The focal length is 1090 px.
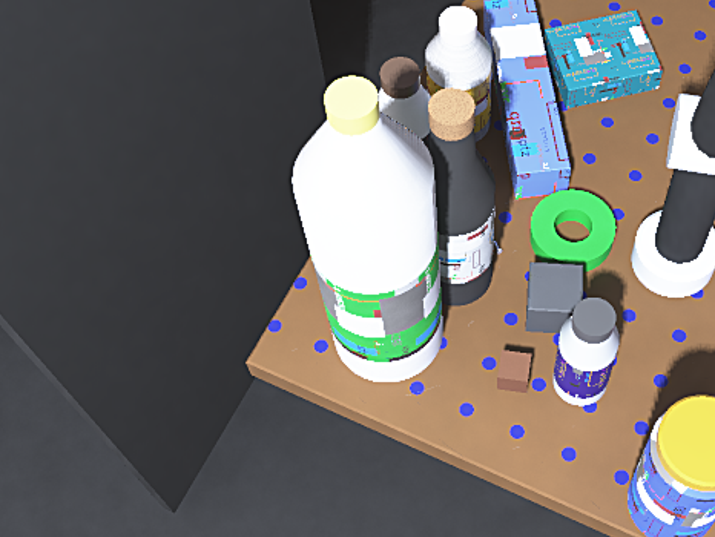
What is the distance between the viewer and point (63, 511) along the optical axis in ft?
5.773

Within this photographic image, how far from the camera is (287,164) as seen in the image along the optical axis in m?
1.615

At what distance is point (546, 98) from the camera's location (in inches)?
36.56

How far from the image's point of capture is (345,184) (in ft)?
2.103

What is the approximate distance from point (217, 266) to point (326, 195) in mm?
895

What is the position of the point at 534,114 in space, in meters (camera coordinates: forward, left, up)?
(0.922, -0.151, 0.132)

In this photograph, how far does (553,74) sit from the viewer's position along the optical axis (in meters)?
0.989

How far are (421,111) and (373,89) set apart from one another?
236 mm

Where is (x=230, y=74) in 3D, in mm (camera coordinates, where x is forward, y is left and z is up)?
(1350, 153, 237)

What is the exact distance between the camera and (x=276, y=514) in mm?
1723

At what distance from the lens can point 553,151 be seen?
2.963 feet

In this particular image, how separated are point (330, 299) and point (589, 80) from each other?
0.344m

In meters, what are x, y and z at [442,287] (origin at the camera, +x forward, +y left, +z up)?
(0.865, -0.068, -0.015)

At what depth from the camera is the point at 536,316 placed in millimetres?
845

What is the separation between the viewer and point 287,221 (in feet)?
5.579
